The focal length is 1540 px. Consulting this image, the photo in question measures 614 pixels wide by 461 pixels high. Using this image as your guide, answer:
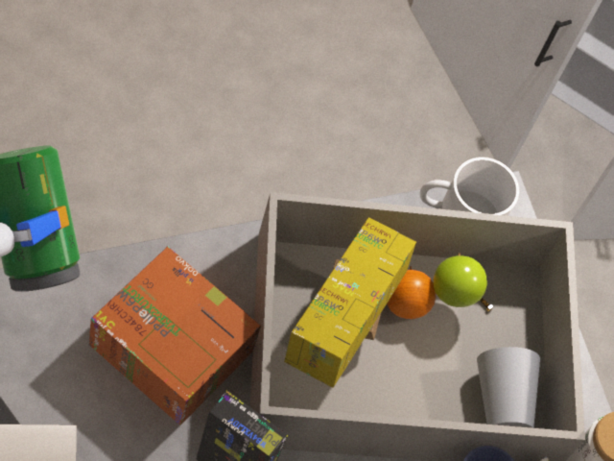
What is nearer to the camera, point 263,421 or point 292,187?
point 263,421

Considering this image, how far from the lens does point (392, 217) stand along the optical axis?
6.566 feet

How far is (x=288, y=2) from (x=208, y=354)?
163.2 centimetres

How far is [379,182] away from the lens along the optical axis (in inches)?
126.48

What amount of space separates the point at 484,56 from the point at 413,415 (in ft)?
4.435

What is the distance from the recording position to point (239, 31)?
3332 mm

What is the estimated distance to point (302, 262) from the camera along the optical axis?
2.063m

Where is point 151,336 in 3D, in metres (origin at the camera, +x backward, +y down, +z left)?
(-1.892, 0.130, 0.191)

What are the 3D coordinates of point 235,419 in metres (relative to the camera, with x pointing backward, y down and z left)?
(-1.772, 0.217, 0.082)

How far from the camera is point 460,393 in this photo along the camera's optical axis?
6.600 feet

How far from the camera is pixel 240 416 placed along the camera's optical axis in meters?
1.775

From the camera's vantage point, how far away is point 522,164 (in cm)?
328.8

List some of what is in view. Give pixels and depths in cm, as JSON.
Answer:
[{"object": "box", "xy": [239, 434], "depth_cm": 176.5}]

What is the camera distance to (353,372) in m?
2.002

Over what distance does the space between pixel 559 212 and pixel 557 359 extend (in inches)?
50.70

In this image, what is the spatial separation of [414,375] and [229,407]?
0.330 meters

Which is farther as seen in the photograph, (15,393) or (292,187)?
(292,187)

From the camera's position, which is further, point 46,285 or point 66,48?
point 66,48
